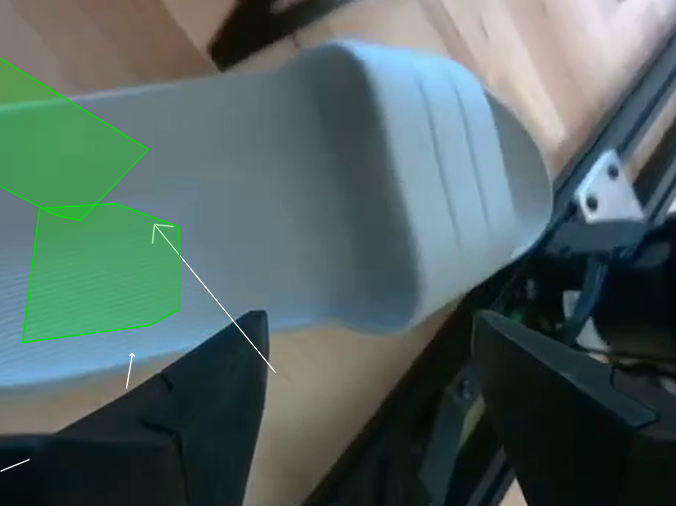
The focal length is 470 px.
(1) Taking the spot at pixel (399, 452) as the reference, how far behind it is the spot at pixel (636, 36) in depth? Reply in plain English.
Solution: Around 139 mm deeper.
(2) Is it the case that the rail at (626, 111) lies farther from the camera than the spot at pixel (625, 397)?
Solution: yes
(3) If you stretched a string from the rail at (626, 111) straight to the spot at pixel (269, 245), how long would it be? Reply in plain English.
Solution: That's roughly 273 mm.
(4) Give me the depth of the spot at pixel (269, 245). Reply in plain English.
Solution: I'd say 165 mm.
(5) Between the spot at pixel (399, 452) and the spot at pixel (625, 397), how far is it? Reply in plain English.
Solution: Around 149 mm, point to point.
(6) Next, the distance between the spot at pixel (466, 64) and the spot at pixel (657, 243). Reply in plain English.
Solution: That's roughly 126 mm.
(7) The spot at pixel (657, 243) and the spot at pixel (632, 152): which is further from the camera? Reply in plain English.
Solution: Probably the spot at pixel (632, 152).
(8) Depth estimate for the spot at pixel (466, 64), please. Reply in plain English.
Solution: About 248 mm.
